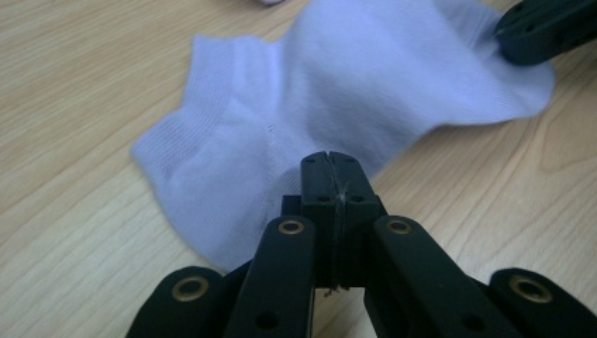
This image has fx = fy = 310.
Let me know the depth of the spot at pixel (537,196). Measure in centimetres. 11.6 centimetres
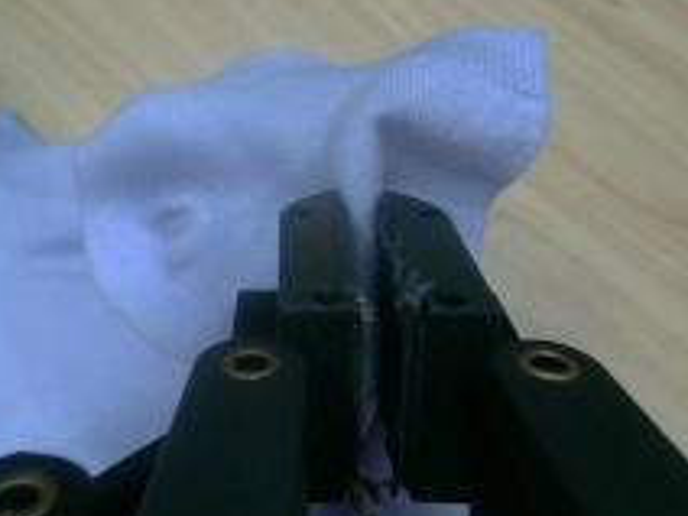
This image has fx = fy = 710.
Let me know the depth of the spot at pixel (459,417). Measure in centimetres. 7.8 centimetres
